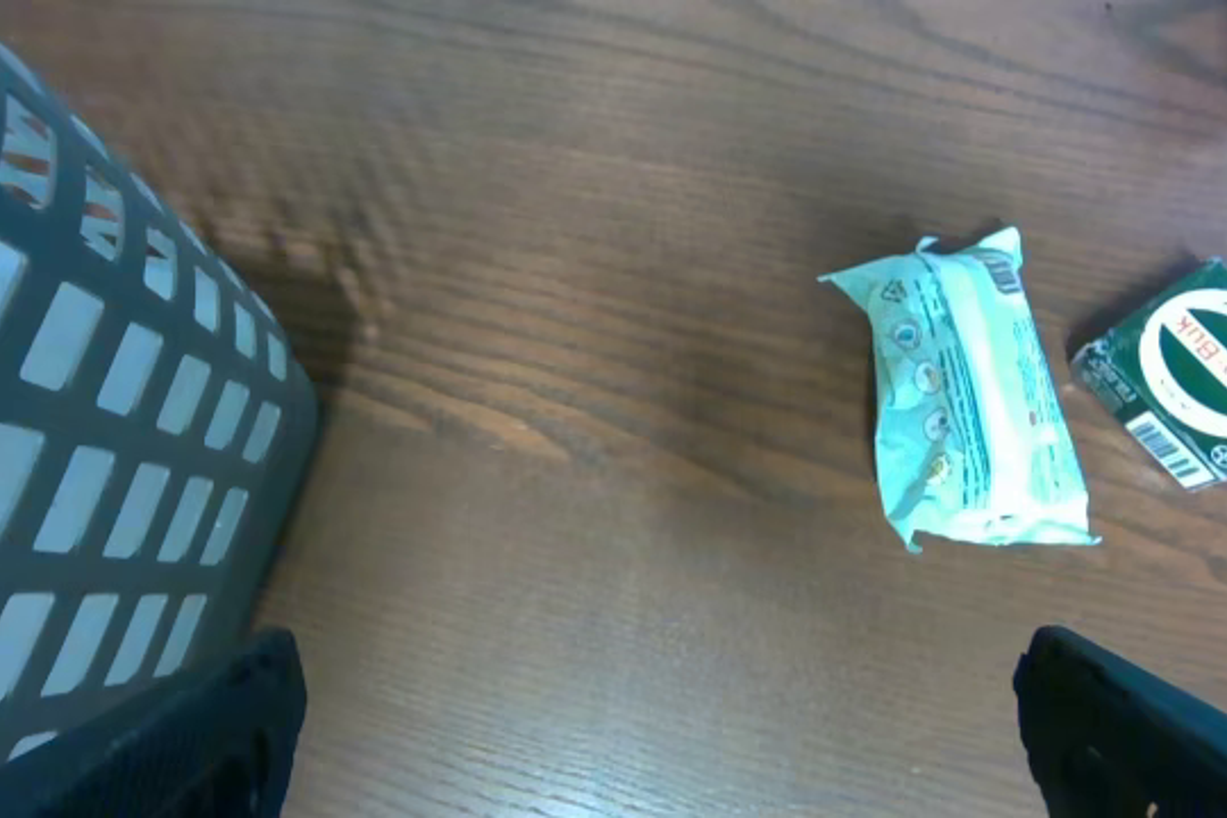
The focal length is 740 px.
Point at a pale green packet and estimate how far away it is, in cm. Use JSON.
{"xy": [980, 480], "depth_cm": 24.7}
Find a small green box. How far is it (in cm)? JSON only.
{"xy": [1207, 373], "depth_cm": 26.0}
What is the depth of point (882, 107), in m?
0.333
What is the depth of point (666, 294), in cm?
31.7
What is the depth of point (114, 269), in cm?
17.7
